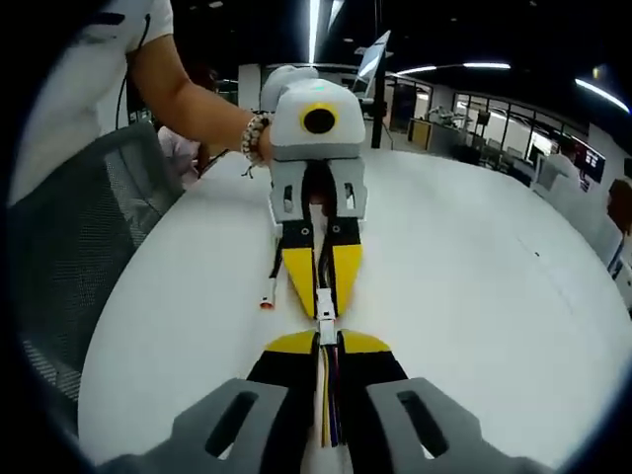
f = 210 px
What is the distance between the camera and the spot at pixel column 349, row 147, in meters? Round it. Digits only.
0.16
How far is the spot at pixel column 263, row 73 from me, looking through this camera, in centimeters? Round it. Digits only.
468
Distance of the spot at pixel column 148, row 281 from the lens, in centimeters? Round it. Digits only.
15
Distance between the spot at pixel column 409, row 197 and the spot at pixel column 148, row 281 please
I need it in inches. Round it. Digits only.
15
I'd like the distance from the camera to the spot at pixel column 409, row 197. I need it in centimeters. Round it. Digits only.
31
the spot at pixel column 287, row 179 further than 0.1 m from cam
yes
